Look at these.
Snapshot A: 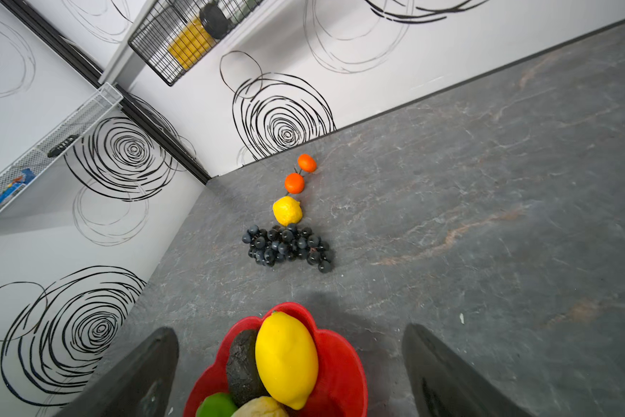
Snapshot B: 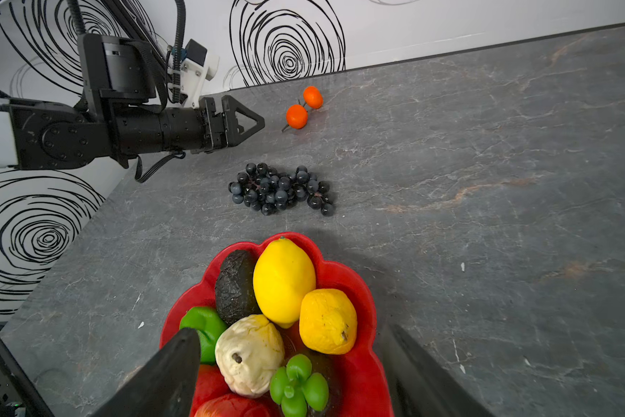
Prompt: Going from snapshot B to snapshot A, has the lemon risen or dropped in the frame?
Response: dropped

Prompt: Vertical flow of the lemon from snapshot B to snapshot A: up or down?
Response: down

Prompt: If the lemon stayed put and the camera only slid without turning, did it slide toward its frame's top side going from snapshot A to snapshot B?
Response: no

